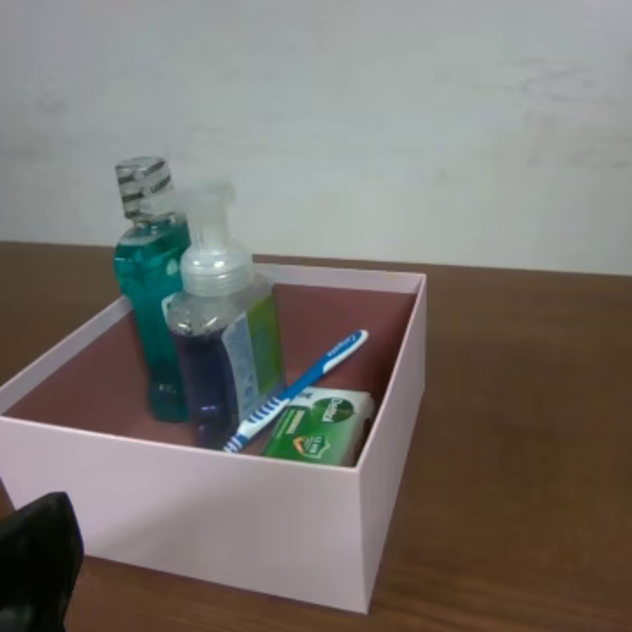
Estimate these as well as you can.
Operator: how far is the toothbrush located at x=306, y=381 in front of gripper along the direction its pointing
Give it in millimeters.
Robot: roughly 261 millimeters
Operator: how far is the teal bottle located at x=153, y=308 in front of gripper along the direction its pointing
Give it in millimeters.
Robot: roughly 258 millimeters
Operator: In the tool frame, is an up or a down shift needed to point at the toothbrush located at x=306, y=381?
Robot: down
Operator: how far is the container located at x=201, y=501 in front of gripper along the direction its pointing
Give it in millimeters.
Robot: roughly 126 millimeters
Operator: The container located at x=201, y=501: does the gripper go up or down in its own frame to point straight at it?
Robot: down
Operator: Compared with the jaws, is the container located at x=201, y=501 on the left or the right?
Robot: left
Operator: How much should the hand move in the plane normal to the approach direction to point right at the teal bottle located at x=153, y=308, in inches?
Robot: left 5.1 inches, down 3.0 inches
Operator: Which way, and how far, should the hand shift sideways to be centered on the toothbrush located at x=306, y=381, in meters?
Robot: left 0.033 meters
